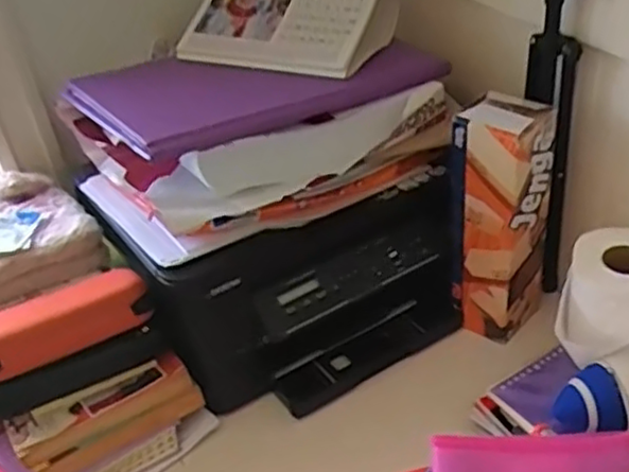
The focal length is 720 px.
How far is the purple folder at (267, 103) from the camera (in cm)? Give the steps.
Opposite edges: (93, 120), (437, 56)
Actual span ≈ 39.1 cm
Apparent span = √((437 − 93)² + (120 − 56)²) = 350 px
Distance from the camera = focal length × actual span / apparent span = 720 × 39.1 / 350 = 80.4 cm
